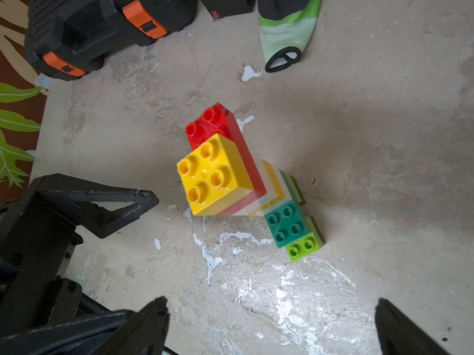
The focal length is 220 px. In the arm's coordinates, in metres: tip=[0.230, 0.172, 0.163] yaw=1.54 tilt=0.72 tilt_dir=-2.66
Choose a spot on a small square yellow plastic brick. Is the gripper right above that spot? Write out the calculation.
Small square yellow plastic brick: pixel (216, 180)
Spot straight below the gripper: (323, 260)
Offset right in the image ≈ -0.029 m
Offset up in the image ≈ 0.057 m
Image right, in the arm's axes = (cos(yaw), sin(yaw)) = (cos(1.54), sin(1.54)) = (0.031, 1.000)
Image up, in the arm's axes = (-sin(yaw), cos(yaw)) = (-1.000, 0.031)
Move = offset right * image right + offset up * image up = -0.029 * (0.031, 1.000) + 0.057 * (-1.000, 0.031) = (-0.058, -0.027) m
New position = tip + move = (0.230, 0.172) + (-0.058, -0.027) = (0.172, 0.145) m
Length of the move = sqrt((-0.058)^2 + (-0.027)^2) = 0.064 m
Lined up (within 0.02 m)? 0.064 >= 0.02, so no
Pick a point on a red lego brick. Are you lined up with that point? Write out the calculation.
Red lego brick: pixel (218, 121)
Spot straight below the gripper: (323, 260)
Offset right in the image ≈ -0.043 m
Offset up in the image ≈ 0.098 m
Image right, in the arm's axes = (cos(yaw), sin(yaw)) = (cos(1.54), sin(1.54)) = (0.031, 1.000)
Image up, in the arm's axes = (-sin(yaw), cos(yaw)) = (-1.000, 0.031)
Move = offset right * image right + offset up * image up = -0.043 * (0.031, 1.000) + 0.098 * (-1.000, 0.031) = (-0.099, -0.040) m
New position = tip + move = (0.230, 0.172) + (-0.099, -0.040) = (0.131, 0.132) m
Length of the move = sqrt((-0.099)^2 + (-0.040)^2) = 0.107 m
Lined up (within 0.02 m)? 0.107 >= 0.02, so no
